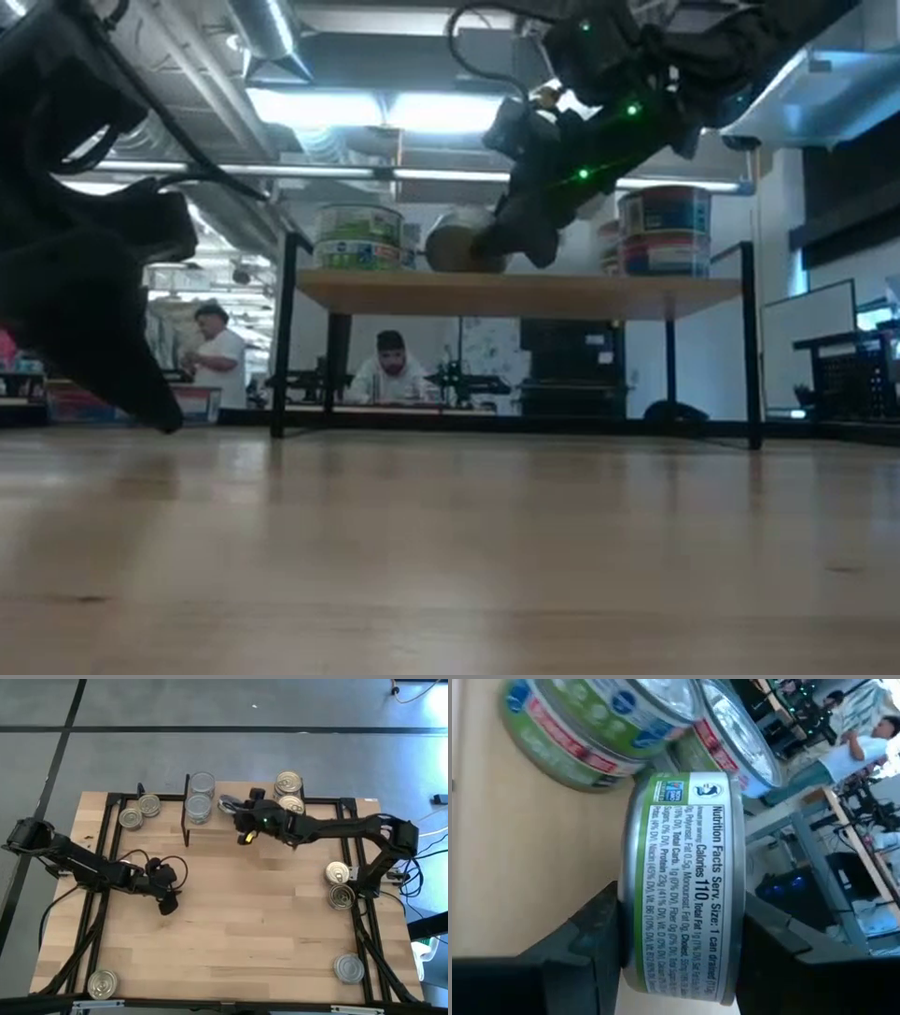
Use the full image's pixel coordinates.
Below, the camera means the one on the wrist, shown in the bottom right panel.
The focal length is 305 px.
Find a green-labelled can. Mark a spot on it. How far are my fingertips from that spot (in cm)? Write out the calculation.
Where the fingertips would meet: at (662, 899), depth ~ 10.9 cm
Green-labelled can: at (683, 889), depth ~ 7.9 cm
Ahead = object depth - fingertip depth = 7.9 - 10.9 = -3.0 cm
Right of the fingertips ~ 0.3 cm
Down from the fingertips ~ -0.8 cm
Straight-line distance = sqrt(ahead**2 + right**2 + down**2) = sqrt((-3.0)**2 + 0.3**2 + (-0.8)**2) = 3.1 cm
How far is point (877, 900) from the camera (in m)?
2.236
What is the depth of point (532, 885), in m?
0.119
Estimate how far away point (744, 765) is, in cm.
16.7
